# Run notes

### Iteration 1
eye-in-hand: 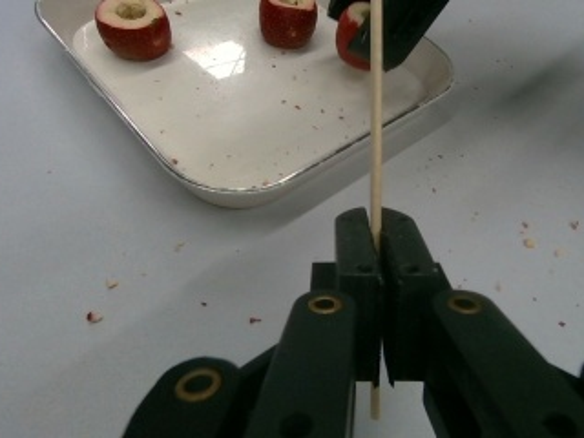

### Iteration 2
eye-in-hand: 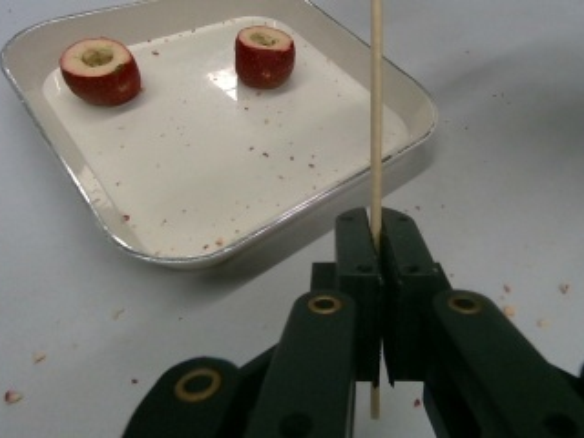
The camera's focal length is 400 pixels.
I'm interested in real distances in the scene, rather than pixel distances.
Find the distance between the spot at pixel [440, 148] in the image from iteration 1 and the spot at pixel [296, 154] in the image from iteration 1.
Roughly 70 mm in a straight line.
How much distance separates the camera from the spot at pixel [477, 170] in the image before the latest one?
I'd say 176 mm.
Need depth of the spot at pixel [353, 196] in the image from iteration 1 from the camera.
Roughly 160 mm from the viewpoint.
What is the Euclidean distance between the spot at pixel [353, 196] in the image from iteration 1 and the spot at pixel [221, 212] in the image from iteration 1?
It comes to 52 mm.
